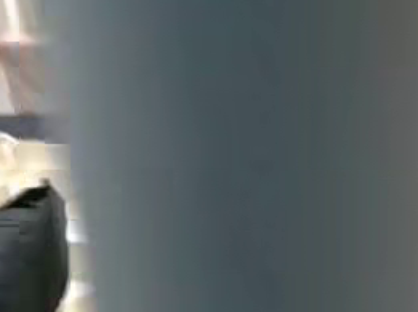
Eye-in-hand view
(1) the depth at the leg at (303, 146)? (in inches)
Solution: 2.0 in
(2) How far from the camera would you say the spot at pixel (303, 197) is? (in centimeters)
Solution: 5.3 cm
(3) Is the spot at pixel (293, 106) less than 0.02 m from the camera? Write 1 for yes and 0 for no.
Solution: 0
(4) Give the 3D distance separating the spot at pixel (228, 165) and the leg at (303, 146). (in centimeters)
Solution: 0.6 cm
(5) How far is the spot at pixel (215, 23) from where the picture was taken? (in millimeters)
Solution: 49 mm
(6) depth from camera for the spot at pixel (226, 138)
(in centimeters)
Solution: 5.2 cm
